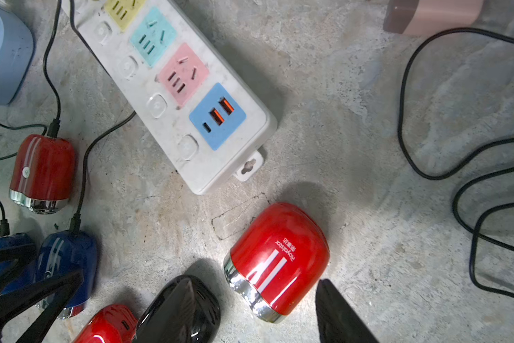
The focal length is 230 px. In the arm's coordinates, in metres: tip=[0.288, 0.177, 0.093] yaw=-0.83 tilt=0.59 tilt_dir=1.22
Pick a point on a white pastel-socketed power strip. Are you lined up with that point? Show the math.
White pastel-socketed power strip: at (172, 74)
Spot straight below the gripper: (278, 248)
Gap right in the picture: about -0.083 m
Gap up in the picture: about 0.117 m
Picture right, in the arm's axes = (cos(yaw), sin(yaw)) = (cos(-0.83), sin(-0.83)) = (0.675, -0.738)
Picture up, in the arm's axes = (-sin(yaw), cos(yaw)) = (0.738, 0.675)
Move = gap right * picture right + gap up * picture up = -0.083 * (0.675, -0.738) + 0.117 * (0.738, 0.675) = (0.030, 0.140) m
Target = tip + move = (0.288, 0.177) + (0.030, 0.140) = (0.318, 0.317) m
Length of the move = sqrt(0.030^2 + 0.140^2) = 0.143 m
Lined up (within 0.02 m)? 0.143 >= 0.02, so no
